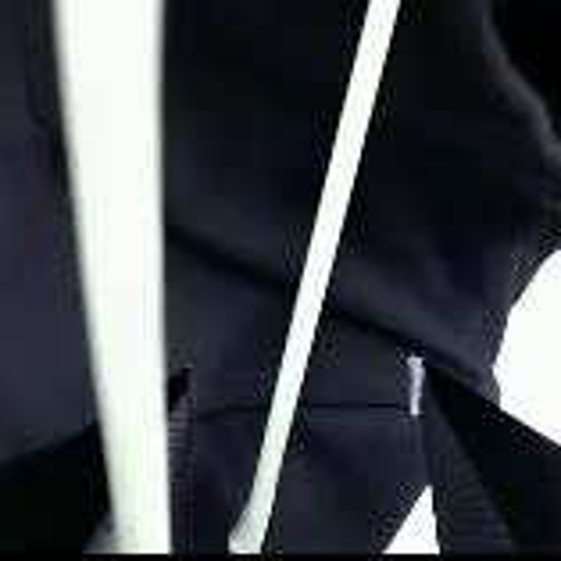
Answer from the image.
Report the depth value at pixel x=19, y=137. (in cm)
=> Estimated at 25.6 cm.
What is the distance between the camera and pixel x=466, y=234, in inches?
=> About 11.3 in from the camera.
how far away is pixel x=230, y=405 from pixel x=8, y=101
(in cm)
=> It's about 11.7 cm.
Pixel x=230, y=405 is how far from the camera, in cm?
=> Somewhere near 28.2 cm.
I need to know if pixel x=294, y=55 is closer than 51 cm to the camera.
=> Yes
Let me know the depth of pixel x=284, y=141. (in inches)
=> It's roughly 10.8 in from the lens.
